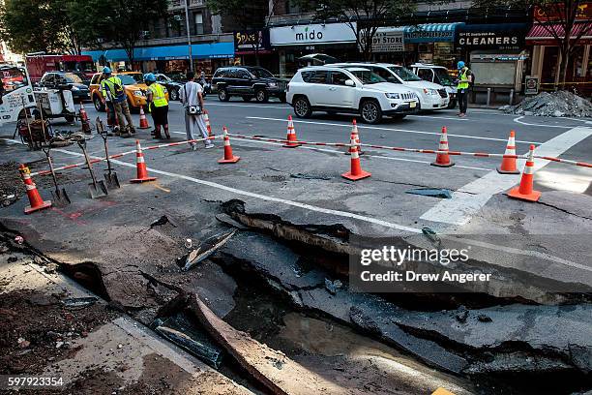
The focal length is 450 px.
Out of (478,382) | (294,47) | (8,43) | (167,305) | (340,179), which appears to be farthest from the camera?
(8,43)

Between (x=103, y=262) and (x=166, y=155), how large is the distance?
5876 millimetres

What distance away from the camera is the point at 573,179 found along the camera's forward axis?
7.80 metres

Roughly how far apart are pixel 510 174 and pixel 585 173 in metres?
1.47

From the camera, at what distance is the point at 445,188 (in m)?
7.29

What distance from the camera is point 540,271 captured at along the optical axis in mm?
4543

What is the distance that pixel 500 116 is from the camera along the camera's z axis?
56.8ft

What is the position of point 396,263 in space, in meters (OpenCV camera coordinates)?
(1.12, 0.74, 5.07)

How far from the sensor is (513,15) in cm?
2322

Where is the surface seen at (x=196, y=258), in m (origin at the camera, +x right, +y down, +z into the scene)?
(-1.24, 0.77, 5.67)

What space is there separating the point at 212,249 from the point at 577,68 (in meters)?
24.0

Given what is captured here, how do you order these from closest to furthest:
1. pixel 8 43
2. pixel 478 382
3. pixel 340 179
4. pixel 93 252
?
pixel 478 382
pixel 93 252
pixel 340 179
pixel 8 43

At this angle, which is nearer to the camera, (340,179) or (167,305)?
(167,305)

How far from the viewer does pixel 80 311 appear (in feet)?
15.3

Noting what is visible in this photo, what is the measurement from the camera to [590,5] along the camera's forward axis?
2080 centimetres

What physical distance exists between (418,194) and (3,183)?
835cm

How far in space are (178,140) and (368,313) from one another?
9901mm

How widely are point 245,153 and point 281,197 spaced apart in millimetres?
4005

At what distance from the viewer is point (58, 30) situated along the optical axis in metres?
44.3

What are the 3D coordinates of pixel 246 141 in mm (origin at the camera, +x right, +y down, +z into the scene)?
(-1398, -1561, 12680)

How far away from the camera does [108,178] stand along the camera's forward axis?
8562 millimetres

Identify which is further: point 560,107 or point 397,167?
point 560,107

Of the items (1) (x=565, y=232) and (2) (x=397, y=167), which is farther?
(2) (x=397, y=167)
